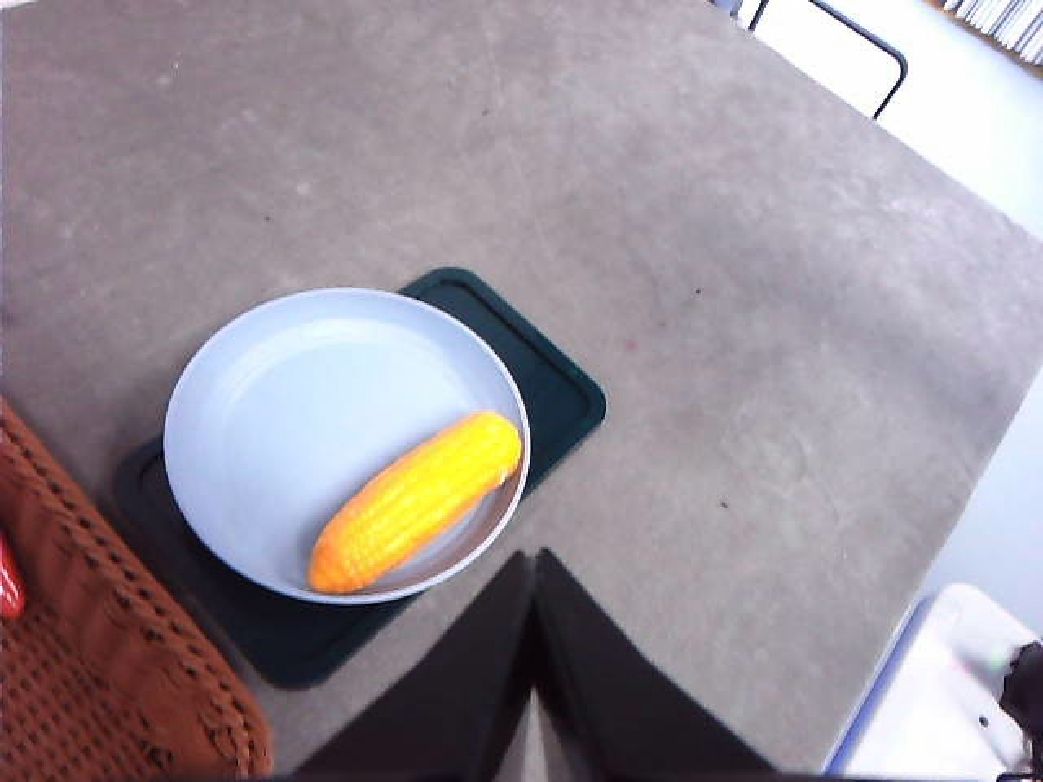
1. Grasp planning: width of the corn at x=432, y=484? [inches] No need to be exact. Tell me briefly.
In reality, the corn at x=432, y=484 is 2 in wide.
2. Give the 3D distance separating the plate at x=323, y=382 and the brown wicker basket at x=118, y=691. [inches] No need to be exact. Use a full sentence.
As the crow flies, the plate at x=323, y=382 to the brown wicker basket at x=118, y=691 is 8 in.
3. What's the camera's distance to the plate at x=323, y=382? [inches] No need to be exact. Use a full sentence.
The range from the camera to the plate at x=323, y=382 is 19 in.
